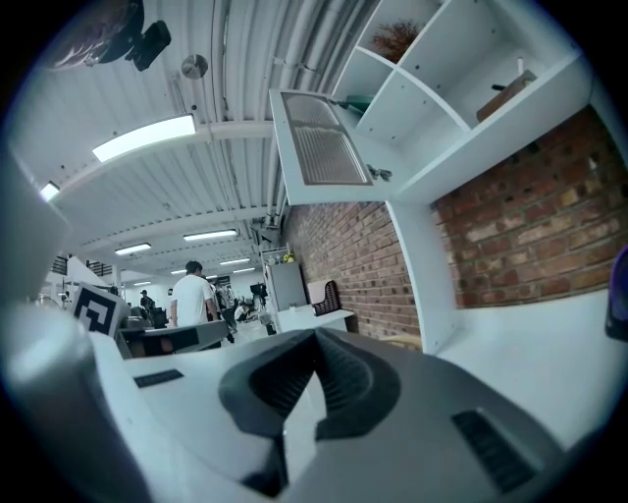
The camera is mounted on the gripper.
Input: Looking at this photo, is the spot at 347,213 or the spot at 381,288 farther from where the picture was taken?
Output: the spot at 347,213
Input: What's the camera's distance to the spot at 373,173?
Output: 16.4 inches
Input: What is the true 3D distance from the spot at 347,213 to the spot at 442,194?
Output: 29.1 inches
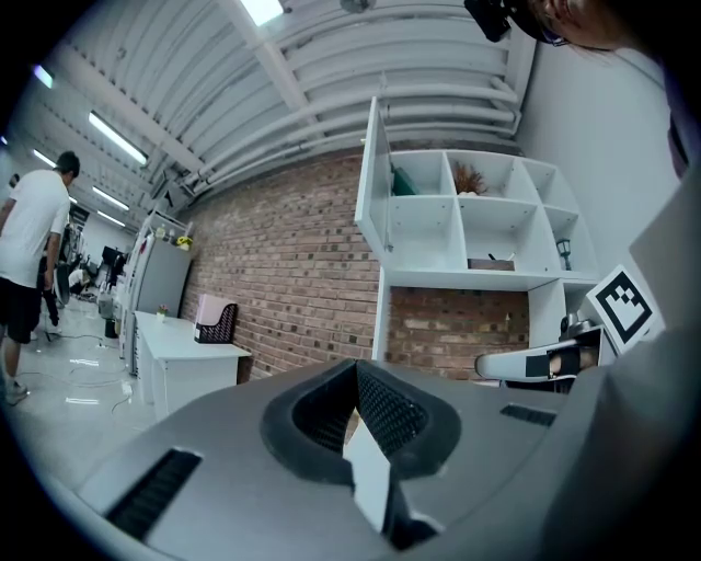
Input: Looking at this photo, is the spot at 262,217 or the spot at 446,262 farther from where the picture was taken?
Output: the spot at 262,217
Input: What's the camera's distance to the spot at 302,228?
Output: 45.0 inches
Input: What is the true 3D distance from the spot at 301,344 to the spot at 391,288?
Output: 23.8 inches
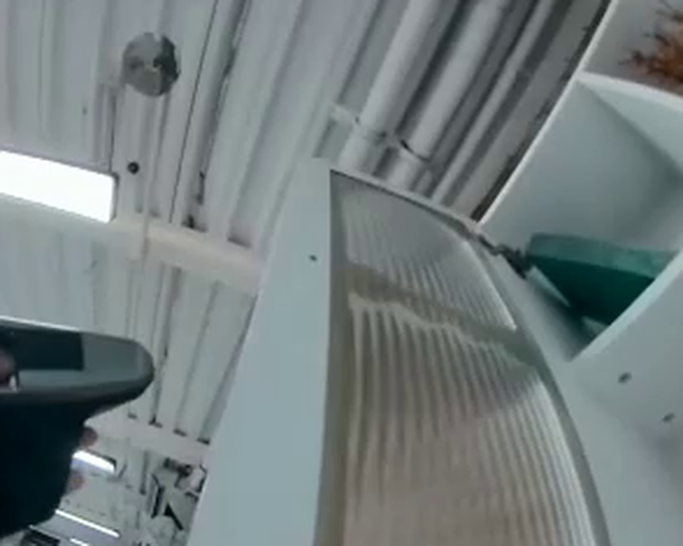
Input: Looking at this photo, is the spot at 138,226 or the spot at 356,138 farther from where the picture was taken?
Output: the spot at 138,226
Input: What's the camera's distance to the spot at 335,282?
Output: 10.0 inches
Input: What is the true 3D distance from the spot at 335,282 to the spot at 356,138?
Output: 38.3 inches
